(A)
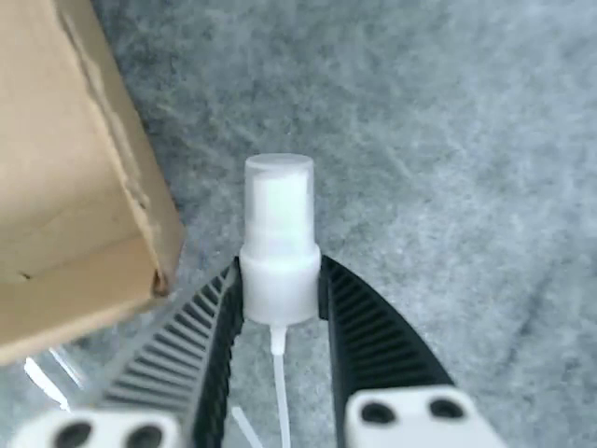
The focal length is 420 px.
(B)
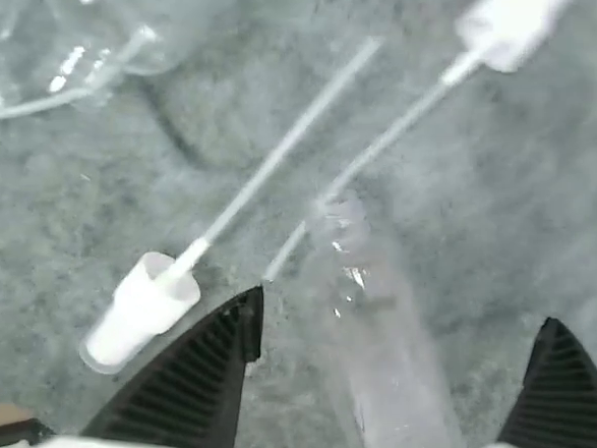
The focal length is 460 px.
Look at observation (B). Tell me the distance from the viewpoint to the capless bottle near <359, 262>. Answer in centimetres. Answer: 17.9 centimeters
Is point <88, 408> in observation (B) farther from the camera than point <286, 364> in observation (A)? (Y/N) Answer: Y
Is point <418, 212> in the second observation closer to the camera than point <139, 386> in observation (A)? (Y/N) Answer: N
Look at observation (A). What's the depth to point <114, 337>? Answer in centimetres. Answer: 15.4 centimeters
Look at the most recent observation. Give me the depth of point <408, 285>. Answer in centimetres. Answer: 18.3 centimeters
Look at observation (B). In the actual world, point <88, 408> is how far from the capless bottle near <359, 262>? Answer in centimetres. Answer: 12.1 centimeters
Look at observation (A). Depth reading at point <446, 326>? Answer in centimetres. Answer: 15.6 centimeters
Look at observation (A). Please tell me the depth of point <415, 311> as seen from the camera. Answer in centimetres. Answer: 15.6 centimeters
